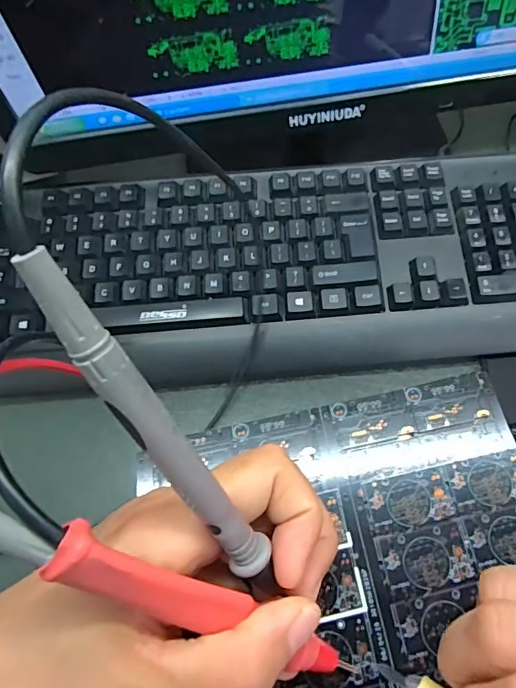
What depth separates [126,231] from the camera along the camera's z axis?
0.375 metres

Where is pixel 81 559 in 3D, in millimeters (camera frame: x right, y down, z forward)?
(-41, 51, 126)

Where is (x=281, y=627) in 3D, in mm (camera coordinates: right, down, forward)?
(8, 83, 147)

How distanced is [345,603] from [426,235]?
256 mm

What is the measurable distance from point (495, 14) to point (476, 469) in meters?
0.295

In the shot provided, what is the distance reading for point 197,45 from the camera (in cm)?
31.0

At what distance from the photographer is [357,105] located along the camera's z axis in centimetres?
34.6

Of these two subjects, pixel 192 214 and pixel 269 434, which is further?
pixel 192 214

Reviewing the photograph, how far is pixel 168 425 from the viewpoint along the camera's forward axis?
127 mm

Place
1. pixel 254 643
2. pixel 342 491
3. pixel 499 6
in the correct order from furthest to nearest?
pixel 499 6 > pixel 342 491 > pixel 254 643

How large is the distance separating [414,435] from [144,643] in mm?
136

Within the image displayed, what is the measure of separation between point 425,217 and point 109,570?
0.312m

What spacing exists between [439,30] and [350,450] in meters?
0.282

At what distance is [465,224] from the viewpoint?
34.4 centimetres

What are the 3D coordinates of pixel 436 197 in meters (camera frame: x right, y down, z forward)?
(0.136, -0.111, 0.353)

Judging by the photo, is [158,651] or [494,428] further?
[494,428]

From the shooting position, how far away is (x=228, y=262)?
356 mm

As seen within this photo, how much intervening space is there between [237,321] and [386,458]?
0.528 ft

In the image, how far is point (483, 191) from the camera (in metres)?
0.350

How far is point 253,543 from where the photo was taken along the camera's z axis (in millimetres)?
154

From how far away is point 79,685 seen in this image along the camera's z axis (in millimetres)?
142

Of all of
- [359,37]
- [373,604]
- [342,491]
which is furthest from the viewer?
[359,37]

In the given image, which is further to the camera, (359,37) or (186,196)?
(359,37)
